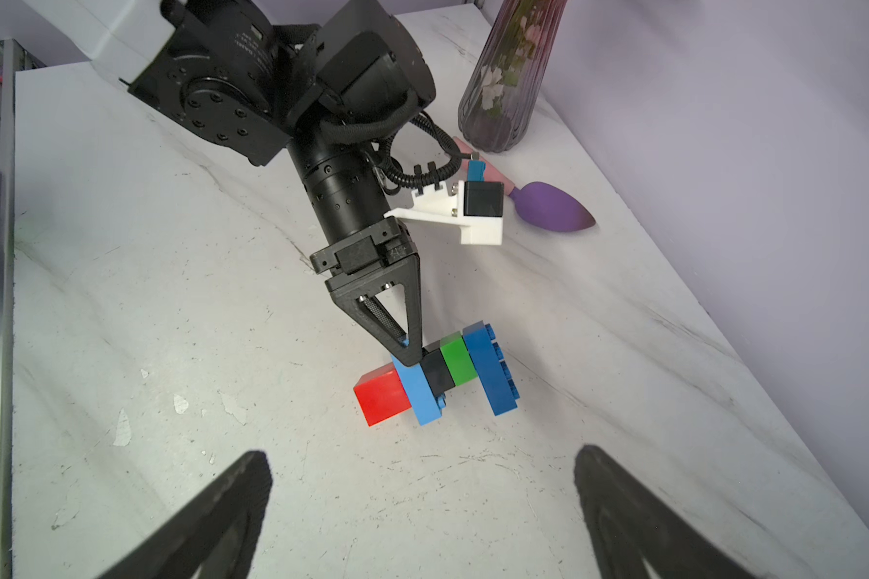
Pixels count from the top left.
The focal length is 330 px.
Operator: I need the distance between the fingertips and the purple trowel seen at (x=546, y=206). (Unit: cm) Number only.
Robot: 40.7
